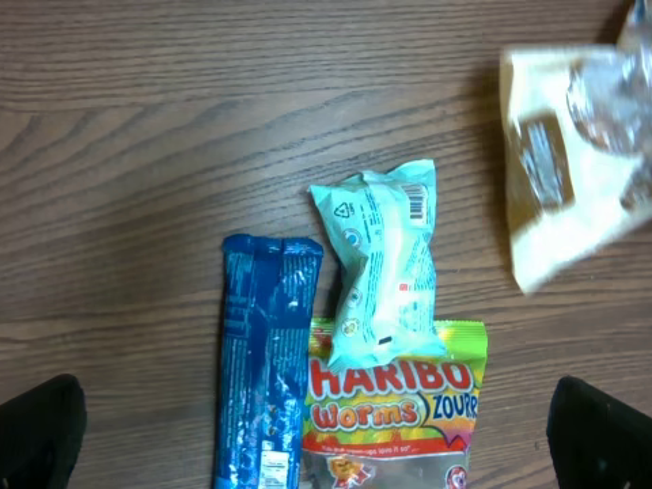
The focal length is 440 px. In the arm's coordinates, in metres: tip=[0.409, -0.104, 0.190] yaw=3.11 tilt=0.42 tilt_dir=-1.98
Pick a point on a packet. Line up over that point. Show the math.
Packet: at (376, 208)
Where the gripper would land: (261, 281)
Error right in the image: about 0.067 m
Error up in the image: about 0.044 m
Image right, in the arm's axes = (cos(yaw), sin(yaw)) = (cos(3.11), sin(3.11)) = (-1.000, 0.032)
Image up, in the arm's axes = (-sin(yaw), cos(yaw)) = (-0.032, -1.000)
Move = error right * image right + error up * image up = 0.067 * (-1.000, 0.032) + 0.044 * (-0.032, -1.000) = (-0.068, -0.042) m
New position = tip + move = (0.409, -0.104) + (-0.068, -0.042) = (0.341, -0.146) m
Length of the move = sqrt((-0.068)^2 + (-0.042)^2) = 0.080 m
Already lined up (within 0.02 m)? 0.080 >= 0.02, so no
